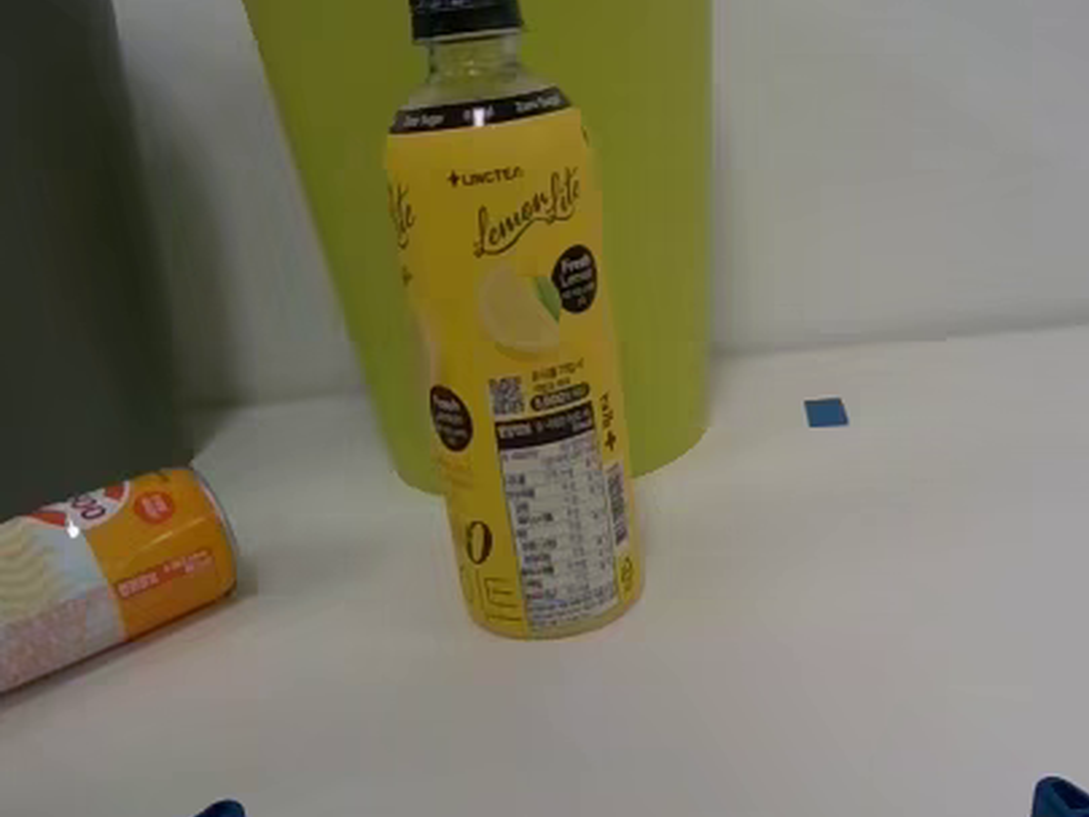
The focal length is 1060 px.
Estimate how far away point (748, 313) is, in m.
0.608
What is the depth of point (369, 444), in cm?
54.4
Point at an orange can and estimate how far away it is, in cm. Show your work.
Position in the image: (106, 573)
Edge pixels: (68, 501), (126, 640)
Size in pixels = √((126 − 68)² + (640 − 501)²) = 151 px
Actual size ≈ 5.2 cm
Distance = focal length × actual size / size in pixels = 1060 × 5.2 / 151 = 36.5 cm
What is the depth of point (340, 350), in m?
0.615
